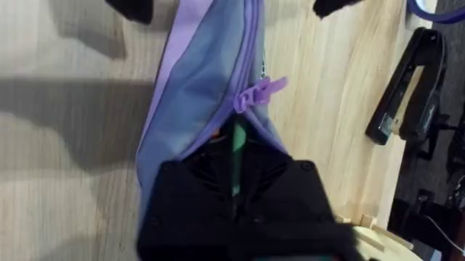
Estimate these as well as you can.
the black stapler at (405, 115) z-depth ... 35.4 centimetres.
